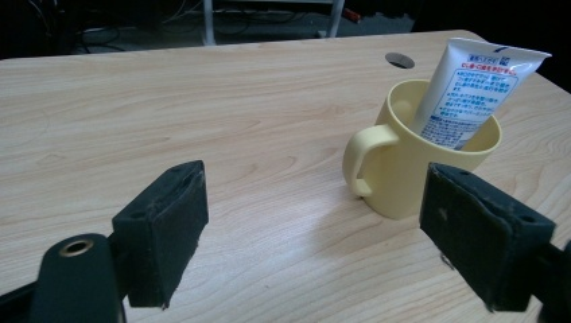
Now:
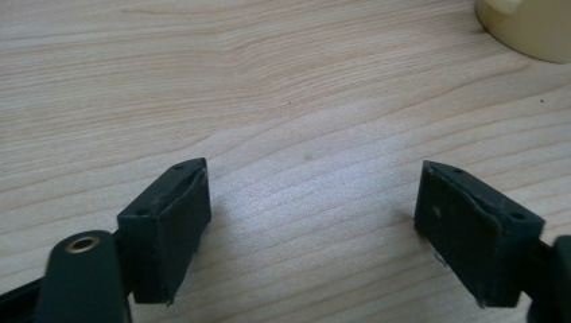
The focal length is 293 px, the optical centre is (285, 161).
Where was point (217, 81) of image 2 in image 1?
[213, 239]
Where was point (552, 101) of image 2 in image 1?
[391, 244]
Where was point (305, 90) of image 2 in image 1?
[263, 244]
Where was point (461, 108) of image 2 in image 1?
[346, 251]
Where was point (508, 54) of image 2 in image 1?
[372, 214]
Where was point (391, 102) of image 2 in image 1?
[310, 250]
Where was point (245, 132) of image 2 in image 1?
[232, 273]
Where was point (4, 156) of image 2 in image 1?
hidden
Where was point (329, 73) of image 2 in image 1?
[276, 231]
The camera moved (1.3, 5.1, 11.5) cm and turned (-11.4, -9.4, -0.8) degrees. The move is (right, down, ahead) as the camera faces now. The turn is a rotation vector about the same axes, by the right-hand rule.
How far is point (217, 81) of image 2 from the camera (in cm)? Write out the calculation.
In image 1: (213, 239)
Lens distortion: small
Without the rotation = (213, 239) rotated by (11.4, 9.4, 0.8) degrees = (263, 177)
Shift in y = 177 - 81 = 96 px
Pixels from centre = 177 - 161 = 16 px
Depth = (focal length · move down - pixels from centre · move ahead) / shift = (293 · 5.1 - 16 · 11.5) / 96 = (1494.3 - 184) / 96 = 1310.3 / 96 = 13.6 cm
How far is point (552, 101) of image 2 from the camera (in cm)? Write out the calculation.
In image 1: (391, 244)
Lens distortion: small
Without the rotation = (391, 244) rotated by (11.4, 9.4, 0.8) degrees = (443, 189)
Shift in x = 443 - 552 = -109 px
Pixels from centre = 443 - 285 = 158 px
Depth = (focal length · move right - pixels from centre · move ahead) / shift = (293 · 1.3 - 158 · 11.5) / (-109) = (380.9 - 1817) / (-109) = -1436.1 / (-109) = 13.2 cm
